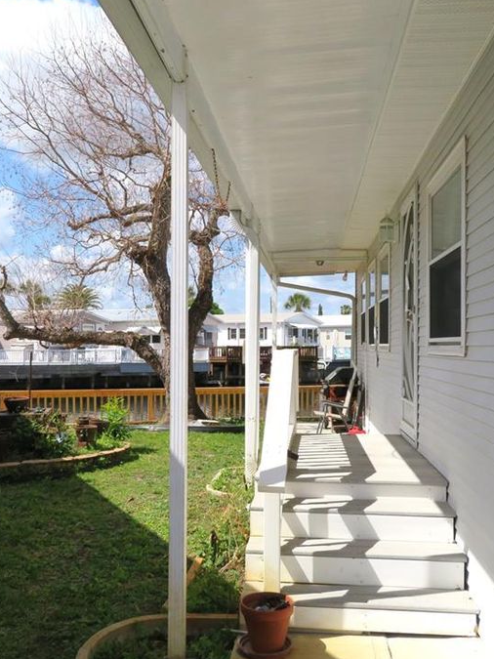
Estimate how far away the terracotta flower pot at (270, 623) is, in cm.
315.2
